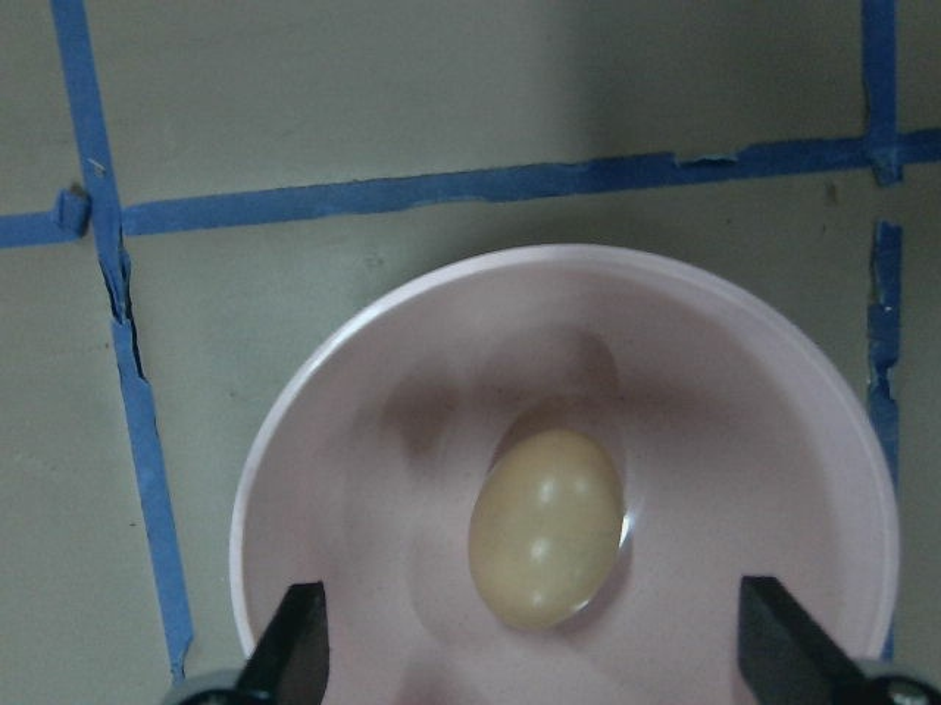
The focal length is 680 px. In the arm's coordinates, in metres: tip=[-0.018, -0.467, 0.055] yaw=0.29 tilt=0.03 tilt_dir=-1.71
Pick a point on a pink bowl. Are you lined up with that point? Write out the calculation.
Pink bowl: at (737, 434)
Where the gripper would land: (521, 552)
Offset right in the image ≈ 0.060 m
Offset up in the image ≈ 0.030 m
Image right, in the arm's axes = (cos(yaw), sin(yaw)) = (cos(0.29), sin(0.29)) = (0.958, 0.286)
Image up, in the arm's axes = (-sin(yaw), cos(yaw)) = (-0.286, 0.958)
Move = offset right × image right + offset up × image up = 0.060 × (0.958, 0.286) + 0.030 × (-0.286, 0.958) = (0.049, 0.046) m
Target = tip + move = (-0.018, -0.467) + (0.049, 0.046) = (0.031, -0.421) m
Distance to move = √(0.049² + 0.046²) = 0.067 m
Lined up (within 0.02 m)? 0.067 ≥ 0.02, so no
